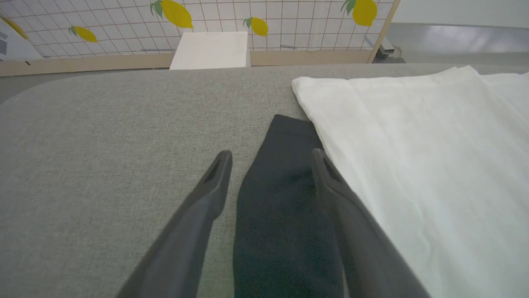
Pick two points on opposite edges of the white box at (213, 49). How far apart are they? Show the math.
True size ≈ 23.1 cm
Edge pixels: (176, 51), (249, 49)
Size in pixels = √((249 - 176)² + (51 - 49)²) = 73 px
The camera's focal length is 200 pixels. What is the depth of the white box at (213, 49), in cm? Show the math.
Depth = focal length · true size / size in pixels = 200 · 23.1 / 73 = 63.3 cm
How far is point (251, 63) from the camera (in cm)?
79.5
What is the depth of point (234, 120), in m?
0.204
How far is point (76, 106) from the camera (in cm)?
22.8
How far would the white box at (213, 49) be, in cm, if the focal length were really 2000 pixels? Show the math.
Depth = focal length · true size / size in pixels = 2000 · 23.1 / 73 = 632.9 cm
